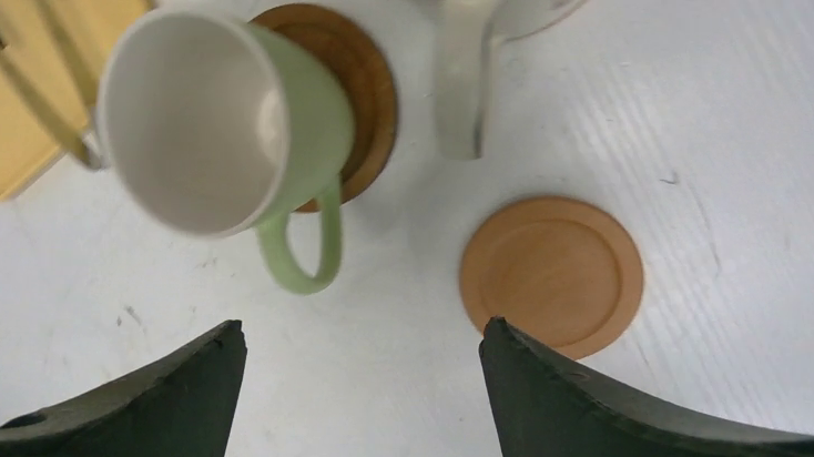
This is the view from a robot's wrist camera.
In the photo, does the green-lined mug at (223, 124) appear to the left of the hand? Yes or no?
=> yes
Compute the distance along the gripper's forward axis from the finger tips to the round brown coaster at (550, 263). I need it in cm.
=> 8.0 cm
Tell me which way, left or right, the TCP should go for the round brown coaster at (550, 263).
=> right
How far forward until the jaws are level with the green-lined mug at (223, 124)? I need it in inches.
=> 5.2 in
